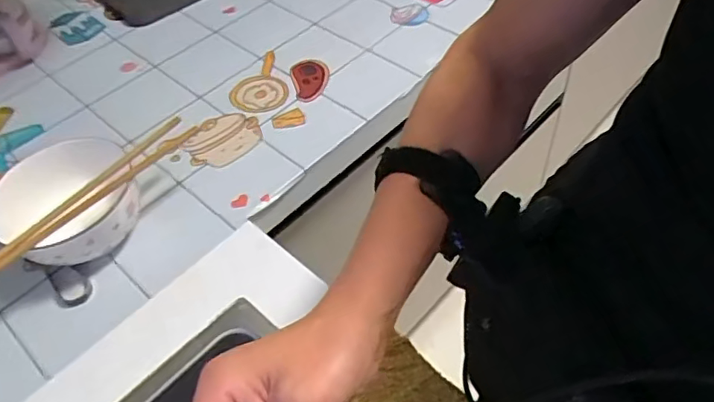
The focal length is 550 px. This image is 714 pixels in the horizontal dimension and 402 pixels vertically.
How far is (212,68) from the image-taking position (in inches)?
29.76

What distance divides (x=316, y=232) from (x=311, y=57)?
0.230m

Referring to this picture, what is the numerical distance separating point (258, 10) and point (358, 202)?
1.055 feet

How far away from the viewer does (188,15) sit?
808 millimetres

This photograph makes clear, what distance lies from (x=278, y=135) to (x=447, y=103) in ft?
1.052

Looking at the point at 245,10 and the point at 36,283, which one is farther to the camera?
the point at 245,10

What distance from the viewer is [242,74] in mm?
724

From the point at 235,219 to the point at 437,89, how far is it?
300 millimetres

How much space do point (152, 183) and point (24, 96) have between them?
0.885ft

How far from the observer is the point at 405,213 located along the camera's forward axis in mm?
317

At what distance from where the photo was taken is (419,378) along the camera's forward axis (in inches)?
17.43

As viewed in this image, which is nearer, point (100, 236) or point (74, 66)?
point (100, 236)

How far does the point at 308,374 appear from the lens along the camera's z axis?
0.263 m

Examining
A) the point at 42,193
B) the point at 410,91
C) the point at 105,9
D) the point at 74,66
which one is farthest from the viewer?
the point at 105,9

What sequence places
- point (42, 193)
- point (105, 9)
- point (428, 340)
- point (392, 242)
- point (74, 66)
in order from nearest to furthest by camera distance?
point (392, 242)
point (428, 340)
point (42, 193)
point (74, 66)
point (105, 9)

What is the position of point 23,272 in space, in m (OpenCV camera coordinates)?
(-0.319, 0.068, 0.546)

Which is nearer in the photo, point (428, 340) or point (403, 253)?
point (403, 253)

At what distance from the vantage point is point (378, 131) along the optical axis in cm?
67.1

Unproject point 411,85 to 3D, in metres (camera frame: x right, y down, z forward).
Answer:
(0.067, -0.143, 0.679)

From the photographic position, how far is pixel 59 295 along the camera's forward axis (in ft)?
1.724

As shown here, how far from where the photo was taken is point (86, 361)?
0.487 metres

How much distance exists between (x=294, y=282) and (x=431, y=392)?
159mm

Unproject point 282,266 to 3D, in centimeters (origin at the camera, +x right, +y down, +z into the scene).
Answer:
(-6.9, 6.0, 51.9)
